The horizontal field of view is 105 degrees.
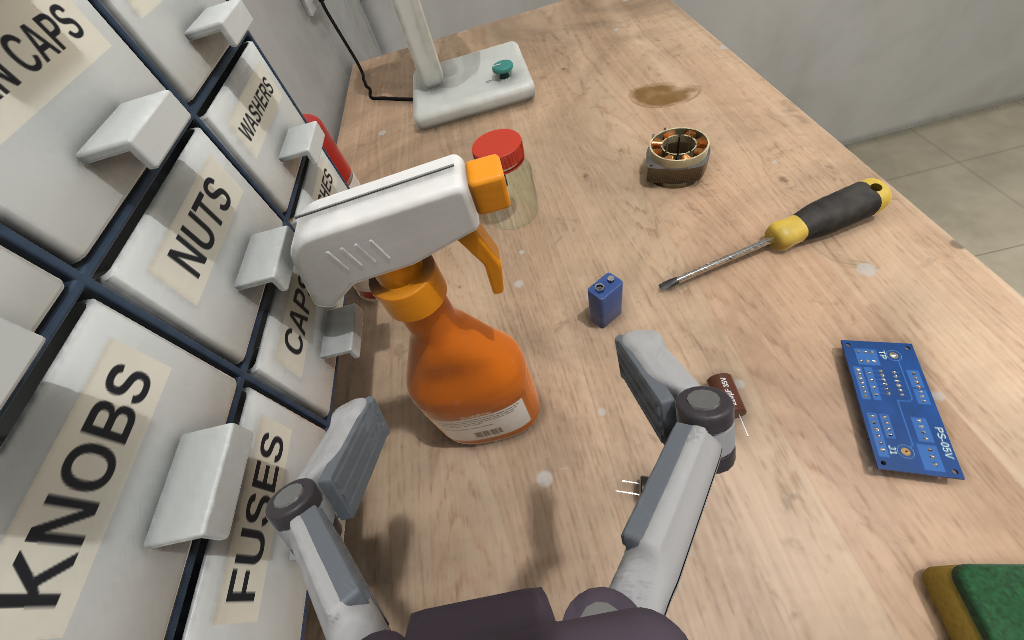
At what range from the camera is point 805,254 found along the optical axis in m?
0.358

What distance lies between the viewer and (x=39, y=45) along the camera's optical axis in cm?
10.4

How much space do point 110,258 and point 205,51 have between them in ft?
0.365

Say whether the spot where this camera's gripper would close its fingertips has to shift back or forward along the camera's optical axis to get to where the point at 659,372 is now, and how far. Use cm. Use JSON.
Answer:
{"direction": "back", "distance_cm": 2.6}

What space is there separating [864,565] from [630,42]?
727 millimetres

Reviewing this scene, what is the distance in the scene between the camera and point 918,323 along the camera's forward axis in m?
0.304

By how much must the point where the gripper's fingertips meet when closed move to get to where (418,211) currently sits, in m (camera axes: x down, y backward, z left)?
(-0.064, -0.020, 0.030)

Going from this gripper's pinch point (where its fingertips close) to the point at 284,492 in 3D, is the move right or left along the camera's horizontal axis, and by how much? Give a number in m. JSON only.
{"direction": "left", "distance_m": 0.051}

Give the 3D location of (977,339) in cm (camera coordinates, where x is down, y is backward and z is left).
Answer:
(1.4, -28.9, -34.0)

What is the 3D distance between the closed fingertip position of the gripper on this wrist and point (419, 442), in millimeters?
230

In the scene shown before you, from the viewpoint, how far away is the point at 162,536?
10.0cm

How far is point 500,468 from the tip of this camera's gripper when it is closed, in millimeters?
200

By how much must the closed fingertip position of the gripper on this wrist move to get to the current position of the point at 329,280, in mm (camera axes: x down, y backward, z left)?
(-40, -40, 73)

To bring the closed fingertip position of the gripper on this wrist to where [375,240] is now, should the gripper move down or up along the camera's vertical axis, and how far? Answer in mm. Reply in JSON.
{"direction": "up", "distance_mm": 55}

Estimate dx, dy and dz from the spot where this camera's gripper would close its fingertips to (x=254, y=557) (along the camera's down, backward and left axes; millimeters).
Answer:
(55, -4, 81)

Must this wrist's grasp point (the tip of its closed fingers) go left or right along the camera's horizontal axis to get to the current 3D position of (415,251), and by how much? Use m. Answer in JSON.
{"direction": "left", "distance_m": 0.035}

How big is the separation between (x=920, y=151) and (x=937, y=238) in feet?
5.906

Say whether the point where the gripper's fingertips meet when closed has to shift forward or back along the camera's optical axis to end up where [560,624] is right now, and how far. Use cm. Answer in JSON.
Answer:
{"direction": "back", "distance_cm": 7.7}

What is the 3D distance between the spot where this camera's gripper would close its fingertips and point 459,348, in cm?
9.7

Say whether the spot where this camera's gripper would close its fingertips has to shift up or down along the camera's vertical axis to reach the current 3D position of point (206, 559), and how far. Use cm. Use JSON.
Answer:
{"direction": "down", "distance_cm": 4.7}
